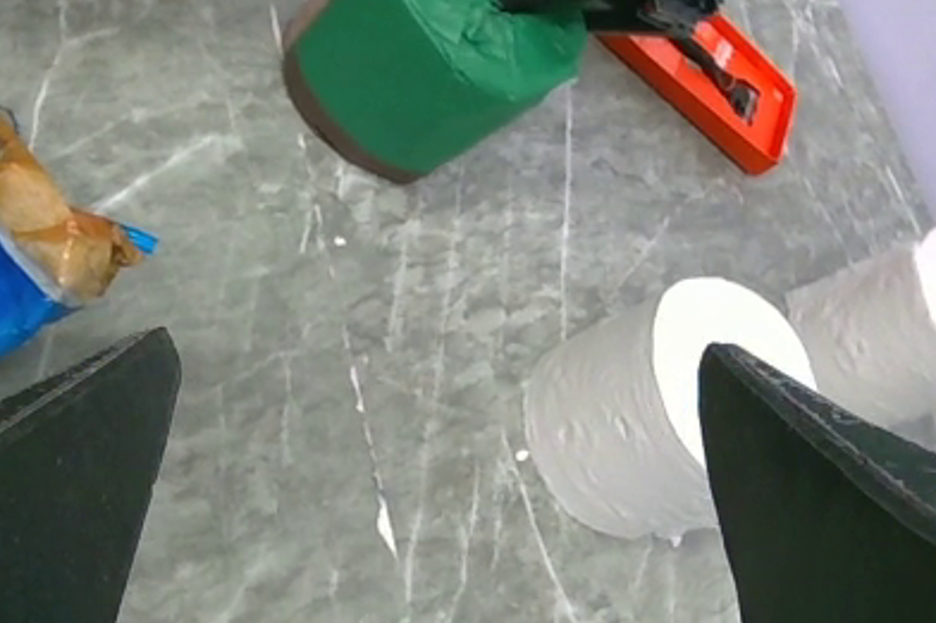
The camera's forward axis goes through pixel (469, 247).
Tell me where the green roll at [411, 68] is, measured from the fingertips: x, y, z in inches, camera axes x right, y down, z forward.
=> (-0.8, -3.9, 10.6)
